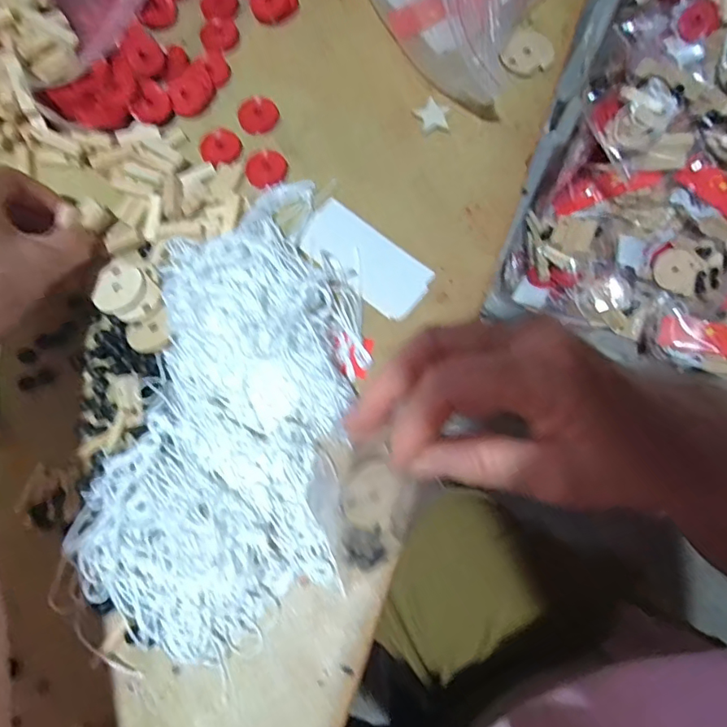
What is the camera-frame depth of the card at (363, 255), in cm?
34.4
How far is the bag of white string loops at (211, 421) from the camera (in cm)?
30.2
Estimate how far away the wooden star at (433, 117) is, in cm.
37.0
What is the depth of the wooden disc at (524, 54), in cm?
38.3
